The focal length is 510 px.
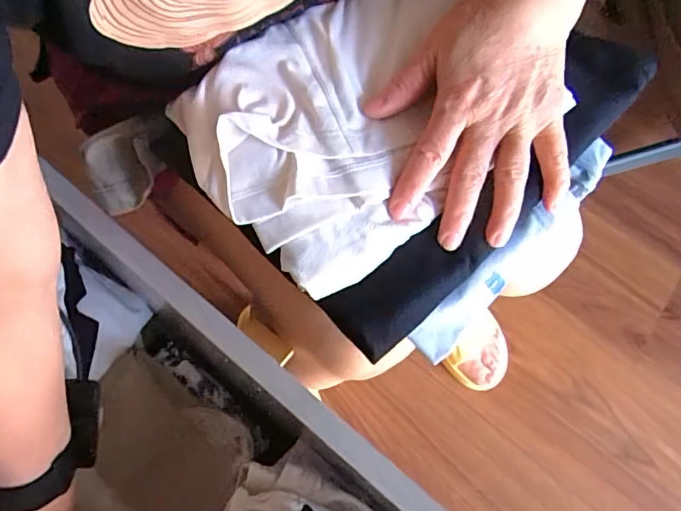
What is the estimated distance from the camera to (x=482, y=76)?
29.0 cm

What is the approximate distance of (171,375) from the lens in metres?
0.52

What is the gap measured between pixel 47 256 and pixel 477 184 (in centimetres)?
26.8

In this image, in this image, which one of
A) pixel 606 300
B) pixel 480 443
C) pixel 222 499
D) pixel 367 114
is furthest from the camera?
pixel 606 300

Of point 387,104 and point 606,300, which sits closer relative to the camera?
point 387,104

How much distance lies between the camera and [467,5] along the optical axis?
0.29m

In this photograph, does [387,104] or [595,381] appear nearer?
[387,104]

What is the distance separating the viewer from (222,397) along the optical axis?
0.53 meters

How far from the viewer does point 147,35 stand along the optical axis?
10.30 inches

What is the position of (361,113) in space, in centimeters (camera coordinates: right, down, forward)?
(1.3, -8.9, 31.6)

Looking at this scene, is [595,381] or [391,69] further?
[595,381]

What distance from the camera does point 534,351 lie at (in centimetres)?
76.9

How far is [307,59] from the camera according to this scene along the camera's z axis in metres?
0.32

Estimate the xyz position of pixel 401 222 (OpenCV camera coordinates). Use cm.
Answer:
(3.6, -2.0, 30.4)

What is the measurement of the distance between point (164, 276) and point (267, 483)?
167 mm

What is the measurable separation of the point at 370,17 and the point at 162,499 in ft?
1.43

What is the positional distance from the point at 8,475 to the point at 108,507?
0.14m

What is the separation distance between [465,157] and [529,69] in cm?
6.1

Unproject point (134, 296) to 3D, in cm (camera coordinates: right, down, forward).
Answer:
(-21.2, 4.1, 51.6)

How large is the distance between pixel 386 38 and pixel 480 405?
0.56 meters

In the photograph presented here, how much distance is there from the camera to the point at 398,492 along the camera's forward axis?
32.4 centimetres

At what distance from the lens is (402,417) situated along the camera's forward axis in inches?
28.88

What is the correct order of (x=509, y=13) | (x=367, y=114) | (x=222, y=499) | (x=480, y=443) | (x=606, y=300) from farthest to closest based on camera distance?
(x=606, y=300) > (x=480, y=443) > (x=222, y=499) > (x=367, y=114) > (x=509, y=13)
